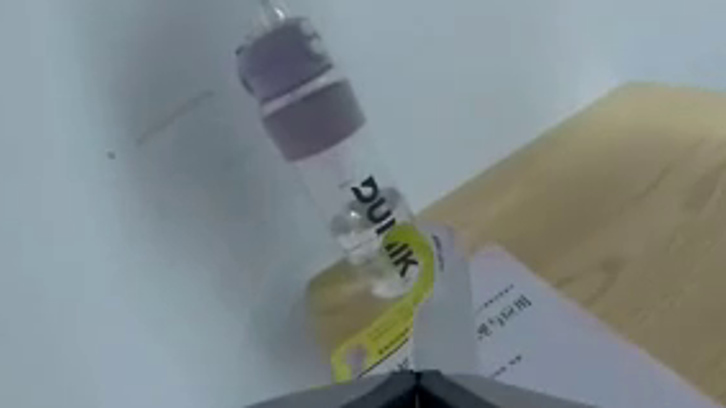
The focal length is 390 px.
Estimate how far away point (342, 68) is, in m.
0.43
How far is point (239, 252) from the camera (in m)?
0.44
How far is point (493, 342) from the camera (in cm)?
28.7
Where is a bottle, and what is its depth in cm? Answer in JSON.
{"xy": [286, 68], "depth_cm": 29.3}
